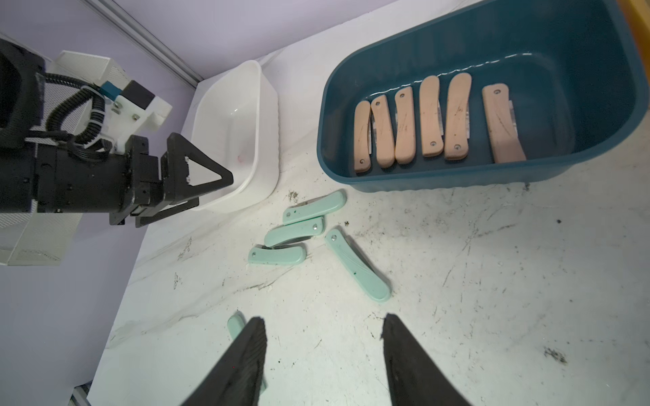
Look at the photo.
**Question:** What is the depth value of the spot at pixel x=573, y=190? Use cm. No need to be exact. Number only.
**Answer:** 20

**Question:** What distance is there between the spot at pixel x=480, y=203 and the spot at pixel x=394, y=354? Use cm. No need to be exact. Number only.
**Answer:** 20

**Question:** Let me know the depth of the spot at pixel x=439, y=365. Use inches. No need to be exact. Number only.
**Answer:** 8

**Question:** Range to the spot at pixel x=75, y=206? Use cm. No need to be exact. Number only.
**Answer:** 20

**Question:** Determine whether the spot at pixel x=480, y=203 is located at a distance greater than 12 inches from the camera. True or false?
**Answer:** false

